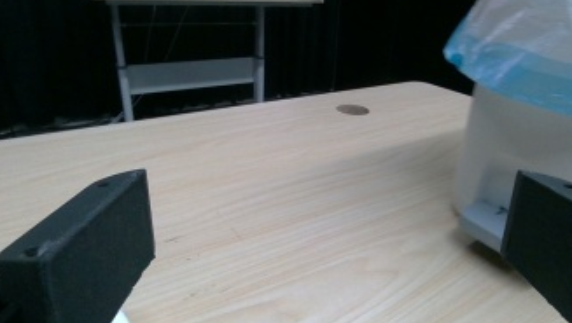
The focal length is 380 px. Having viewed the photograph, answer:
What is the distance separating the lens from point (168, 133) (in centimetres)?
45.8

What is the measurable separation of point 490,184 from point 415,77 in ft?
4.95

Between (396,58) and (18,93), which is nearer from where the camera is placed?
(396,58)

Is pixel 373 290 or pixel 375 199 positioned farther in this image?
pixel 375 199

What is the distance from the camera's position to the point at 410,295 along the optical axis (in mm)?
241

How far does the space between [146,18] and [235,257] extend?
2.07 m

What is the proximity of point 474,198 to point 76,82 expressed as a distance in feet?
7.35

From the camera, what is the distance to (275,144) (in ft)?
1.46

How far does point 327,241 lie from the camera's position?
0.29 m

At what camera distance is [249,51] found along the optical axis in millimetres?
2338

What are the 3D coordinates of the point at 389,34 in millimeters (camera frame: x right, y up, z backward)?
(481, 595, -1746)

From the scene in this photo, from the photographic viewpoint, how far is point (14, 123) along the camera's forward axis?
2.00 metres

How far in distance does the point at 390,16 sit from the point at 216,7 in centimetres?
99.2

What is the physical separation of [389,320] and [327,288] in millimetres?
41

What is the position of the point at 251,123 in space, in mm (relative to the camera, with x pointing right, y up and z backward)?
(-46, 51, -503)

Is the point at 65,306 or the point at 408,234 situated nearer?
the point at 65,306

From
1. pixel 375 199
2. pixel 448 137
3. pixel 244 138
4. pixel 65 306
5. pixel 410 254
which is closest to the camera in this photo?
pixel 65 306

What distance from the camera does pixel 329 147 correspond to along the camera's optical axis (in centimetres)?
44.1

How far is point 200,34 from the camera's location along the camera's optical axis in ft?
7.12

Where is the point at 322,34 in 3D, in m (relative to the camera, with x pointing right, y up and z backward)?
(0.257, 0.890, -2.624)

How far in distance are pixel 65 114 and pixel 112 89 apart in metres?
0.28

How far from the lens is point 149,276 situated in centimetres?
24.5

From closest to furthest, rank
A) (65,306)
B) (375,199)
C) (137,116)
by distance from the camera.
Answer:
(65,306) < (375,199) < (137,116)
